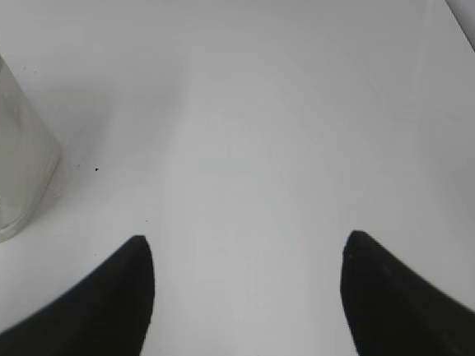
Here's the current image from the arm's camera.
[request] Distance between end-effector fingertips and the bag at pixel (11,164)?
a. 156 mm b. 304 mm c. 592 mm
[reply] b
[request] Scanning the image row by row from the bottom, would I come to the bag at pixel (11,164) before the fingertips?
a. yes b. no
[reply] b
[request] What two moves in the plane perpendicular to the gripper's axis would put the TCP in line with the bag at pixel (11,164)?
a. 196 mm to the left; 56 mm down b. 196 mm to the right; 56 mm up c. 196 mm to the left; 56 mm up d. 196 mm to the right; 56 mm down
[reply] a
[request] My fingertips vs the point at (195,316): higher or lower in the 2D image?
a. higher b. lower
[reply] a
